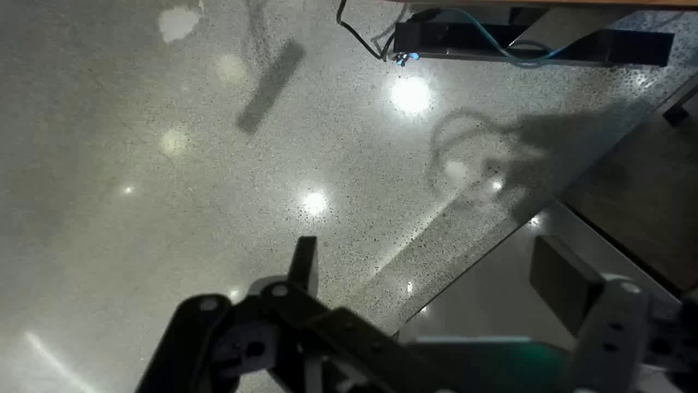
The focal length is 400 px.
- How far from the spot at (417,240) is the spot at (64,103)? Give it in inches. Reply in plain English.
- Measured point to point, the spot at (64,103) and the spot at (417,240) are 44.8 inches apart.
- Taking depth into account, what's the distance between the spot at (456,93) and the spot at (108,116)? Give it in inches. Reply in plain English.
- The straight-line distance between the spot at (456,93) and the spot at (108,116) is 40.0 inches.
- How far is it from the spot at (158,166) over to the spot at (477,179)? Give it in inches. Reply in plain English.
- distance from the spot at (158,166) to the spot at (477,179) is roughly 37.3 inches
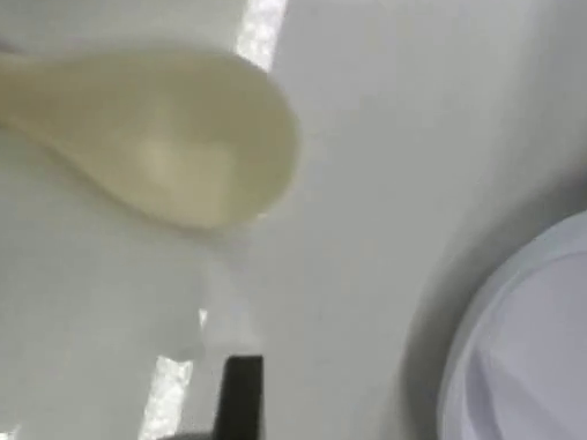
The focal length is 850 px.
- How far from the spot at (77,54) is the spot at (103,200)? Give it in inches. Reply in plain English.
- Measured point to point, the spot at (103,200) and the spot at (77,54) are 1.2 inches apart.
- Taking depth into account, what's the distance between the spot at (111,370) and the spot at (37,174)? Give it in inches. Reply in plain English.
- The straight-line distance between the spot at (111,370) and the spot at (37,174) is 1.8 inches.
- How far is it from the spot at (470,36) over to the spot at (155,211)? Give it in inches. Reply in plain English.
- distance from the spot at (470,36) to the spot at (155,211) is roughly 3.2 inches
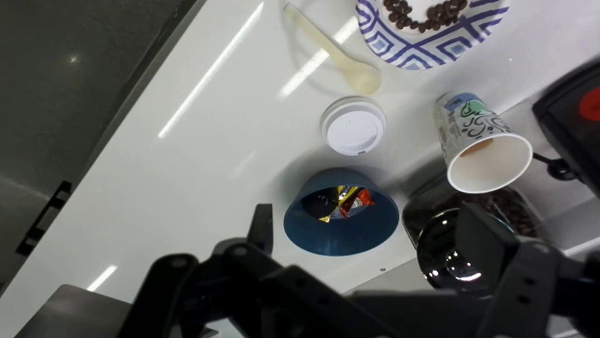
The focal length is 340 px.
- How far from the spot at (337,321) is the spot at (135,302)? Give it in inches. Reply in plain English.
- Measured point to point, the spot at (135,302) and the spot at (337,321) are 2.2 inches apart.
- Taking depth into account, what's the distance between the spot at (397,130) and the spot at (502,280)? Give it in inches. Reply in plain English.
- The straight-line distance between the spot at (397,130) and the spot at (502,280) is 16.5 inches.
- How far is it from the spot at (319,217) over to the spot at (215,17)? Give it in inches. Reply in plain English.
- distance from the spot at (319,217) to the spot at (215,17) is roughly 13.9 inches
